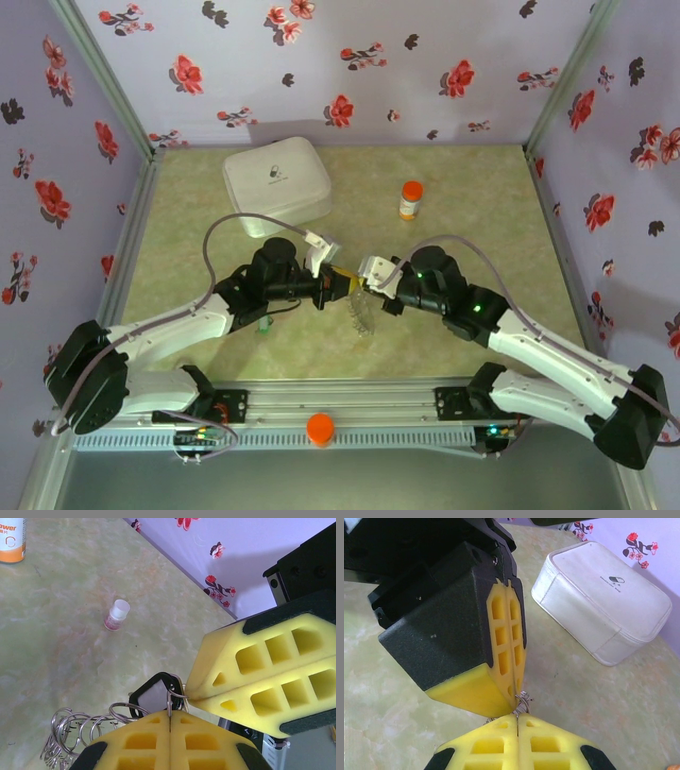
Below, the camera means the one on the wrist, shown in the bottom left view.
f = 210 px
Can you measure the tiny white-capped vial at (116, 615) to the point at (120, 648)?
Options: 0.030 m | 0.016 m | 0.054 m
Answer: 0.054 m
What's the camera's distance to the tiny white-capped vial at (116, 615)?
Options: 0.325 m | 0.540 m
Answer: 0.325 m
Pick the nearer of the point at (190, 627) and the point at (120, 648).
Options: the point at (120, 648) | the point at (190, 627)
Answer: the point at (120, 648)
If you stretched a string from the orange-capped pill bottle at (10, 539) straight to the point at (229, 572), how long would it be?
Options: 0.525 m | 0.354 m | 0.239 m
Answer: 0.525 m
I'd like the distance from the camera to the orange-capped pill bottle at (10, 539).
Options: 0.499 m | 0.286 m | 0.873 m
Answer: 0.286 m
